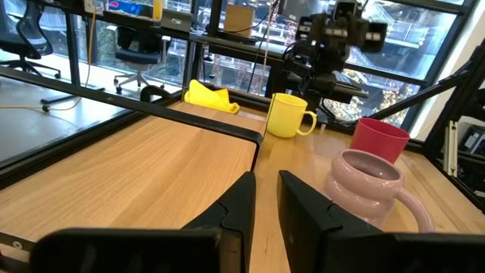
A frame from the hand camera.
Query: What distance lies between the handle seen at x=405, y=196 and the tips of the gripper? Answer in centimeters.
Result: 23.4 centimeters
Query: Could you work out how far sideways the hand must move to line up with the lilac mug? Answer in centimeters.
Result: 12.5 centimeters right
Query: How far from the tips of my gripper is the red cup? Answer in centimeters.
Result: 31.7 centimeters
Query: After going 7 centimeters forward, am I still short of the lilac mug? (Y/N)
Result: Y
